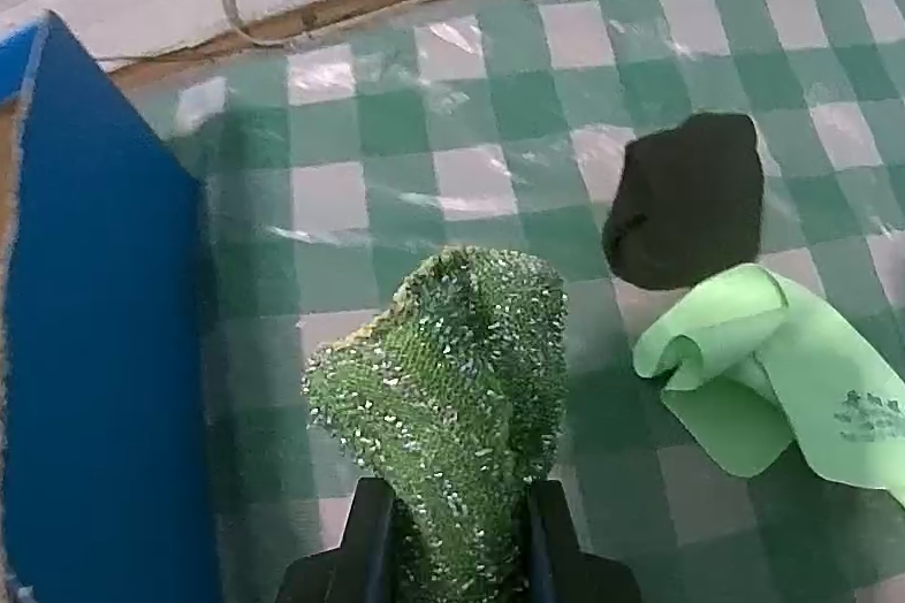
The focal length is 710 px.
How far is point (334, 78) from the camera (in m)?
0.302
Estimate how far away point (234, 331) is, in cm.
25.4
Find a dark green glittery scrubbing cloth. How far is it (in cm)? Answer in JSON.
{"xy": [447, 395], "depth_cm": 10.8}
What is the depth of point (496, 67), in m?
0.302
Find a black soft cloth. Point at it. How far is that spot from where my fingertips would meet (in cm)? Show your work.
Where the fingertips would meet: pixel (450, 502), depth ≈ 13.1 cm
Black soft cloth: pixel (690, 192), depth ≈ 23.6 cm
Forward = object depth − fingertip depth = 23.6 − 13.1 = 10.5 cm
Right of the fingertips ≈ 8.4 cm
Down from the fingertips ≈ -7.9 cm
Straight-line distance = √(forward² + right² + down²) = √(10.5² + 8.4² + (-7.9)²) = 15.6 cm
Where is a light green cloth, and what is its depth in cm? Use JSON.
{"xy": [767, 368], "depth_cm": 22.9}
